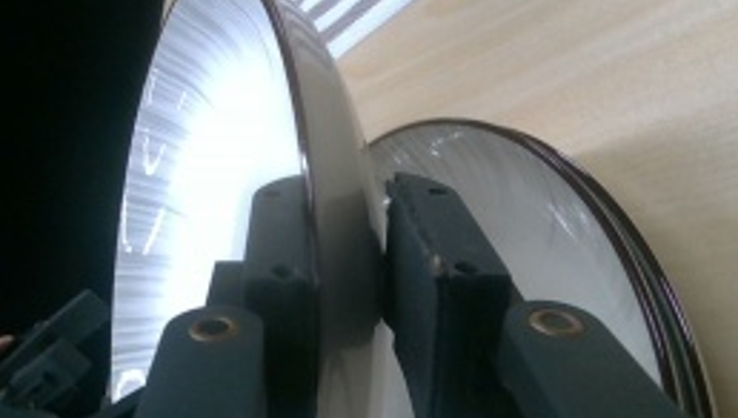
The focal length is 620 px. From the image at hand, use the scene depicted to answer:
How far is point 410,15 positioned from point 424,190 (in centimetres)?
21.1

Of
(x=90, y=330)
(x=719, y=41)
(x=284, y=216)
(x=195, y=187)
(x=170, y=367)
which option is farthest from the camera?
(x=90, y=330)

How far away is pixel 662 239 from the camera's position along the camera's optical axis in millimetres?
181

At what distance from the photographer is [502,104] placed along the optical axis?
0.238m

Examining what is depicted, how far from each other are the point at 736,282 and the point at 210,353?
14.4 cm

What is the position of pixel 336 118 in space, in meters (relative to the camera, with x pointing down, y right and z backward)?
(-0.016, -0.006, -0.111)

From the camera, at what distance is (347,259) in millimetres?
94

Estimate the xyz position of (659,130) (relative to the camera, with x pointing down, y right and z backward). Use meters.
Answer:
(-0.023, 0.081, -0.186)

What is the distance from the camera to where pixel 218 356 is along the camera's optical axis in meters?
0.066

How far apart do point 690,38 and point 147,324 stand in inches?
7.99

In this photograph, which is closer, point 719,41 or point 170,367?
point 170,367

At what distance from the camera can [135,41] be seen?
1549mm

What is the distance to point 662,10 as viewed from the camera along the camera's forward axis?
0.191 metres

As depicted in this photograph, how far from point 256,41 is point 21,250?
1.414 meters

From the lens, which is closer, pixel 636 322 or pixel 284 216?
pixel 284 216

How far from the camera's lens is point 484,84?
247 mm

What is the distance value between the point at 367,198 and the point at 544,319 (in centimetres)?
4.2

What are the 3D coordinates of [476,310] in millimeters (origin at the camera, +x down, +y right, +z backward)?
(12, 13, -77)

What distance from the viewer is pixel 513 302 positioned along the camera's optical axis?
7.9cm

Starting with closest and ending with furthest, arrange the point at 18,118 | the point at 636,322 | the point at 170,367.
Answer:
the point at 170,367 < the point at 636,322 < the point at 18,118

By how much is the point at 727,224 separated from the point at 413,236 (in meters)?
0.115

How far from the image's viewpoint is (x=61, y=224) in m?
1.426

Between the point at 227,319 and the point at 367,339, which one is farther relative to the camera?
the point at 367,339
